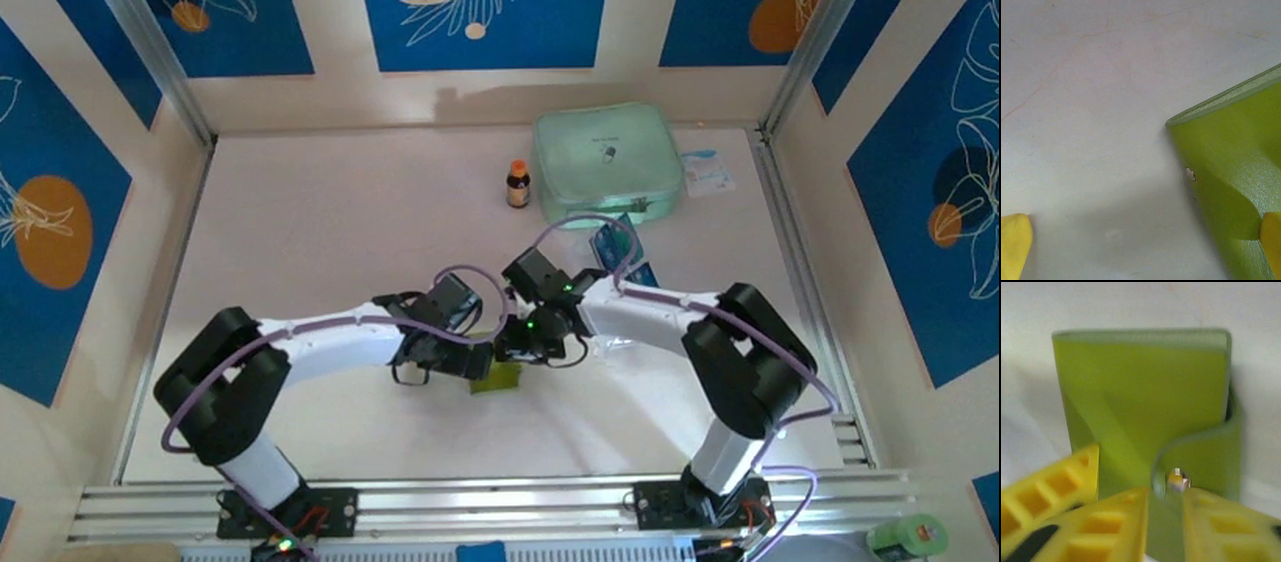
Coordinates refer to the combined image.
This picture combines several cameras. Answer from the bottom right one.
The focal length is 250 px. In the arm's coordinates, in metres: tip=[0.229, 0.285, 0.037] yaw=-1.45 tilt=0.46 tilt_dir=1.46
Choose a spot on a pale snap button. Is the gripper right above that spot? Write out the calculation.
Pale snap button: pixel (1177, 479)
Spot straight below the gripper: (1174, 487)
Gap right in the image ≈ 0.000 m
Gap up in the image ≈ 0.004 m
Image right, in the arm's axes = (cos(yaw), sin(yaw)) = (cos(-1.45), sin(-1.45)) = (0.121, -0.993)
Image up, in the arm's axes = (-sin(yaw), cos(yaw)) = (0.993, 0.121)
Move = gap right × image right + gap up × image up = 0.000 × (0.121, -0.993) + 0.004 × (0.993, 0.121) = (0.004, 0.000) m
Target = tip + move = (0.229, 0.285) + (0.004, 0.000) = (0.233, 0.285) m
Distance to move = √(0.004² + 0.000²) = 0.004 m
Lined up (within 0.02 m)? 0.004 < 0.02, so yes
